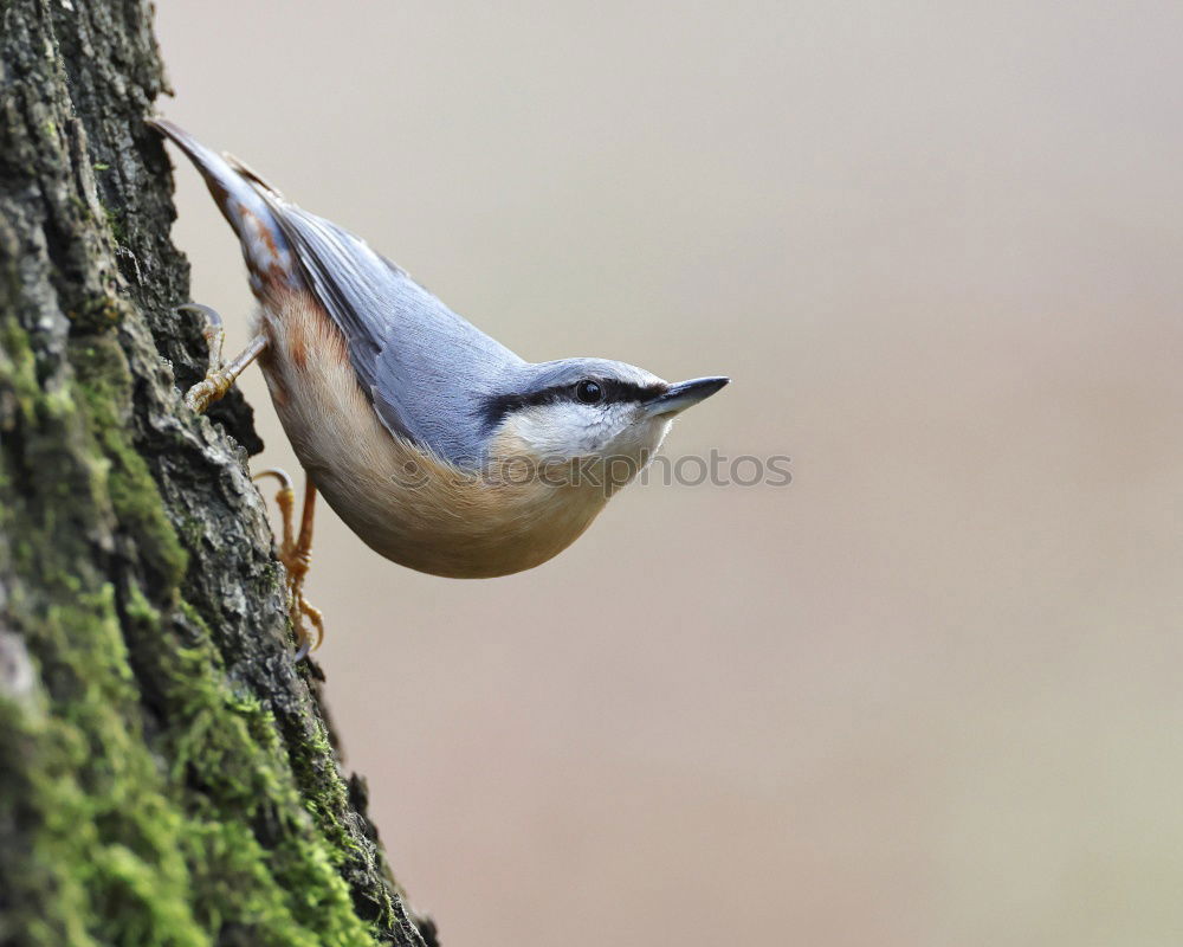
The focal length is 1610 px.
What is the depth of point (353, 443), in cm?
32.0
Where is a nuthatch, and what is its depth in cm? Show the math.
Location: (424, 399)
Edges: (154, 124), (594, 517)
Size in pixels = sqrt((594 - 154)**2 + (517 - 124)**2) = 590 px
Physical size ~ 12.0 cm
Depth = focal length * physical size / size in pixels = 1610 * 12.0 / 590 = 32.7 cm
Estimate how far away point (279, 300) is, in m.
0.341
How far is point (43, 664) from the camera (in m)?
0.196
